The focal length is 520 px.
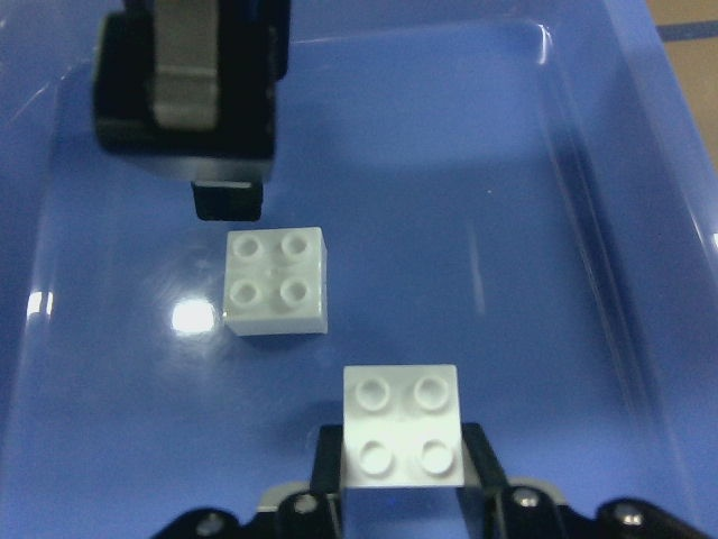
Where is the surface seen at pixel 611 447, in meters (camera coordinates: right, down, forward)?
(0.080, 0.056, 0.165)

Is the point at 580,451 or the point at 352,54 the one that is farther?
the point at 352,54

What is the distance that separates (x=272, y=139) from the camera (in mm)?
78

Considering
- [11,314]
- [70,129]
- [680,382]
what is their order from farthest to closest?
[70,129]
[11,314]
[680,382]

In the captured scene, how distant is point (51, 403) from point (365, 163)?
0.14 metres

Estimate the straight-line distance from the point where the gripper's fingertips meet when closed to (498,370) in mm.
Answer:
45

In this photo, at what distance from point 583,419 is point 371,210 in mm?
103

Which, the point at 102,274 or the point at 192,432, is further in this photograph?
the point at 102,274

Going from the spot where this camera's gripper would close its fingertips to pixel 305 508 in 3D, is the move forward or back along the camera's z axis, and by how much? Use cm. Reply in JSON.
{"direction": "back", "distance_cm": 5.1}

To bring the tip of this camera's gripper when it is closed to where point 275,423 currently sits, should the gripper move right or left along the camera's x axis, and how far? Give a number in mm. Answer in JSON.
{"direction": "left", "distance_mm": 40}

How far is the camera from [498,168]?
8.06 inches

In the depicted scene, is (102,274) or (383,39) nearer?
(102,274)

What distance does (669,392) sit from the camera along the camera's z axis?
6.61 inches

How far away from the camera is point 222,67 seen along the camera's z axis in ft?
0.25

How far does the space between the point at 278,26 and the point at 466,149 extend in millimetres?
106

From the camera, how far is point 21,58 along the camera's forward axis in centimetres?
21.1

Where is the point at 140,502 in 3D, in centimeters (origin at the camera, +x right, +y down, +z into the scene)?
(-7.0, 7.3, 16.4)

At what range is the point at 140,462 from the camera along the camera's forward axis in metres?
0.17

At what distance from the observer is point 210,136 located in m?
0.08

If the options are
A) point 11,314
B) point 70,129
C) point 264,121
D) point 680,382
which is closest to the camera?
point 264,121

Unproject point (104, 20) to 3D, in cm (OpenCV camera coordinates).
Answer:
(-3.9, -3.8, 7.8)

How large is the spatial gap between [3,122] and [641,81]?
0.24 m

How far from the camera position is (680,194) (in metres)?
0.17

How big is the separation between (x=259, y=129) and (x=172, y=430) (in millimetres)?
129

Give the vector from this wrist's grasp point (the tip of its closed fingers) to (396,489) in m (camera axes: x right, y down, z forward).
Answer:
(-0.001, 0.009, -0.001)

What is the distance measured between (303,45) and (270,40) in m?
0.17

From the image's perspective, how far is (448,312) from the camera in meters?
0.18
